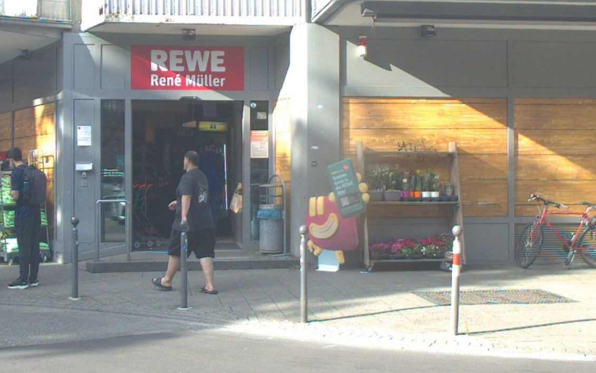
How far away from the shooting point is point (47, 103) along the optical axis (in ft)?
45.7

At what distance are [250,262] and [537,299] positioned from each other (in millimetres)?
4299

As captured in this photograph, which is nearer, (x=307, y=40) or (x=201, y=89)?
(x=307, y=40)

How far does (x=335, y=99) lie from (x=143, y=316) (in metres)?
4.90

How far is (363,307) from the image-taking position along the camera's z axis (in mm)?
9455

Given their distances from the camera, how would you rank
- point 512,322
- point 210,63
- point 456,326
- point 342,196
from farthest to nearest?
point 210,63, point 342,196, point 512,322, point 456,326

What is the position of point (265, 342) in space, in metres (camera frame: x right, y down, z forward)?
(-0.30, 1.35, 7.83)

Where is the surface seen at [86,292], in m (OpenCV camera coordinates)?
(-2.62, 1.25, 10.50)

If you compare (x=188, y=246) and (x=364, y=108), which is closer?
(x=188, y=246)

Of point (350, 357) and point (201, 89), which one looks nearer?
point (350, 357)

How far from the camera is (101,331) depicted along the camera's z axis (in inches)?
324

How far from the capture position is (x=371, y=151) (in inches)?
497

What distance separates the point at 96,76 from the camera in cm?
1324

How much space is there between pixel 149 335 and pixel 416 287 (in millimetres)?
3969

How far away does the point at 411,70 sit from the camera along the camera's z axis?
42.6 ft

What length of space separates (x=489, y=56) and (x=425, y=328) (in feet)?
20.3

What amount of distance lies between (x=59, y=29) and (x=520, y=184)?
751cm

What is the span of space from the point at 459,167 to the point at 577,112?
2.22 meters

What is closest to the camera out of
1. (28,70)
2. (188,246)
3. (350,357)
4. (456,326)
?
(350,357)

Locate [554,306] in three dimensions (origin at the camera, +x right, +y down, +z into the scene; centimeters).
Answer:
(276, 123, 944)

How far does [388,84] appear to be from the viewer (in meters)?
12.9

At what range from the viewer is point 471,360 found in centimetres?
700

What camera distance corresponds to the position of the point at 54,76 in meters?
13.6
